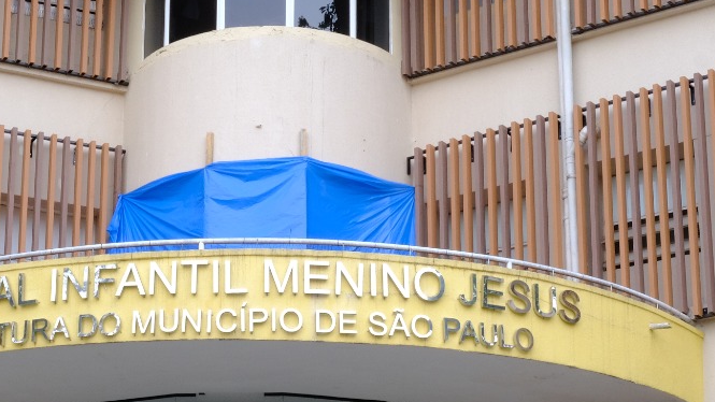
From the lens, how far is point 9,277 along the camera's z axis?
19.3m

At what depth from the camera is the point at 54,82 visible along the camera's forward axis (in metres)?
24.7

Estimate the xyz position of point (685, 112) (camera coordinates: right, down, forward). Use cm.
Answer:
(380, -103, 2241)

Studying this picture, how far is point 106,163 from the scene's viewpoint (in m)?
24.6

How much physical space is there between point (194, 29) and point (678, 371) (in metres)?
7.72

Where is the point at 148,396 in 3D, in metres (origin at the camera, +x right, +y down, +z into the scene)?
(-2.30, 2.15, 20.95)

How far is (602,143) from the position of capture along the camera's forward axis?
75.2ft

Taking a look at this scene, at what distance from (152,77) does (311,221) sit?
4.27m

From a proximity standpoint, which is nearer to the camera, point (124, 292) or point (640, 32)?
point (124, 292)

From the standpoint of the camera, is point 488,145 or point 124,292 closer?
point 124,292

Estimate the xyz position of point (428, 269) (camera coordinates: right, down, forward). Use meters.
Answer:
(0.71, 0.69, 19.21)

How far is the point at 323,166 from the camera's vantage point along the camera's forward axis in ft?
70.3

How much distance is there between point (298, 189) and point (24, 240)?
4.34m

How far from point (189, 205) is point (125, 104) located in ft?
13.0

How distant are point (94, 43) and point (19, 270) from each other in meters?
6.47

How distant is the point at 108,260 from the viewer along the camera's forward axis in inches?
749

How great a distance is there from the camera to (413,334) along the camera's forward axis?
19.0m

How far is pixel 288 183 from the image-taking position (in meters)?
21.4

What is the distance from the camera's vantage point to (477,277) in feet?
63.6

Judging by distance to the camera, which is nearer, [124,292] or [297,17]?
[124,292]

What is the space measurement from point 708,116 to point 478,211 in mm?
3069
